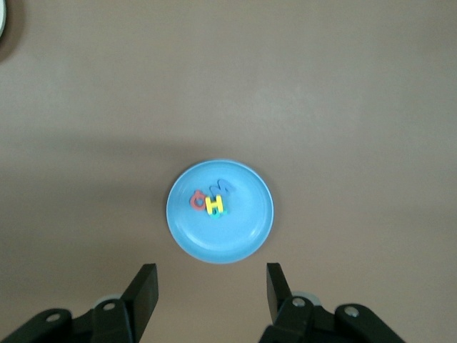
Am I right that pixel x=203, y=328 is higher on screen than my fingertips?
No
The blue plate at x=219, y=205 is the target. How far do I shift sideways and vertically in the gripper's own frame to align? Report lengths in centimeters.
0.5 cm to the left; 4.1 cm down
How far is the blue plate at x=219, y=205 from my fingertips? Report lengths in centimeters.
Approx. 34.7 cm
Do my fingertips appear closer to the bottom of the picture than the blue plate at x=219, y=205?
Yes
